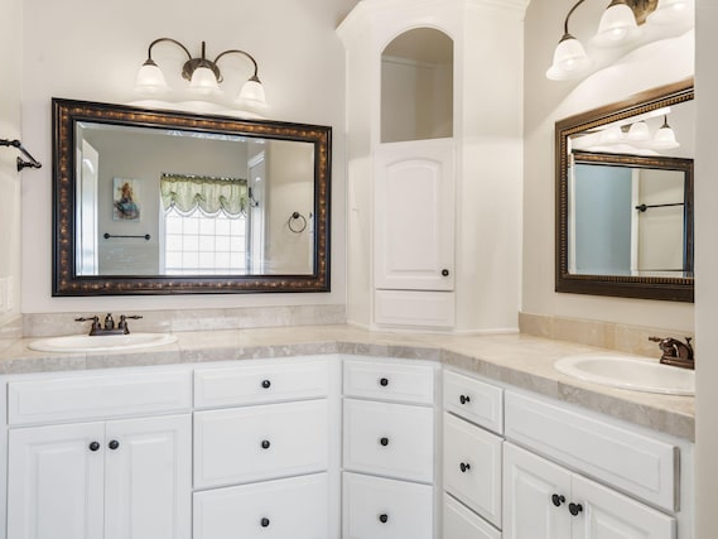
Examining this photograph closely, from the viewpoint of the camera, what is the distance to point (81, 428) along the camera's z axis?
1.86 meters

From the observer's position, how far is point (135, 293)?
95.5 inches

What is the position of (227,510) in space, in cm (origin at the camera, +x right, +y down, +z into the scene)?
(-50, 93, 206)

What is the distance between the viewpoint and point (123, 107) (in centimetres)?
238

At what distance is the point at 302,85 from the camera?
2.75 m

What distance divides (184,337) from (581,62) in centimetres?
195

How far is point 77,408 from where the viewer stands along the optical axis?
73.1 inches

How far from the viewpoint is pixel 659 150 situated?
1886 millimetres

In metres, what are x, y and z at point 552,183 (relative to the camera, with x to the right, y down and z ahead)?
(0.85, -0.38, 2.36)

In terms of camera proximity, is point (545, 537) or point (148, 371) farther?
point (148, 371)

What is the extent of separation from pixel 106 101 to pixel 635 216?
7.38 feet

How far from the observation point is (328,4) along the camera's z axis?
281cm

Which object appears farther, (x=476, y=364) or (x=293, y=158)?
(x=293, y=158)

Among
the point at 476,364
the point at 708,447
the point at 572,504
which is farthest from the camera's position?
the point at 476,364

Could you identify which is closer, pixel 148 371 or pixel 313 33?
pixel 148 371

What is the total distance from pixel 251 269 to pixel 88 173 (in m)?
0.83

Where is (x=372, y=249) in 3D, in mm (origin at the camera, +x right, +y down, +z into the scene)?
(67, -98, 2600)

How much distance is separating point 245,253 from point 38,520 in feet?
4.41

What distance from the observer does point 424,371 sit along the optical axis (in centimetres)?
210

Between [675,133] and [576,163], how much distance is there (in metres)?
0.44

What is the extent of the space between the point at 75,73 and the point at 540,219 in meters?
2.16

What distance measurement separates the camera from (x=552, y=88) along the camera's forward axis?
236 centimetres

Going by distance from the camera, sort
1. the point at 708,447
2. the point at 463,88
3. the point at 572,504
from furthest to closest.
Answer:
the point at 463,88 > the point at 572,504 > the point at 708,447
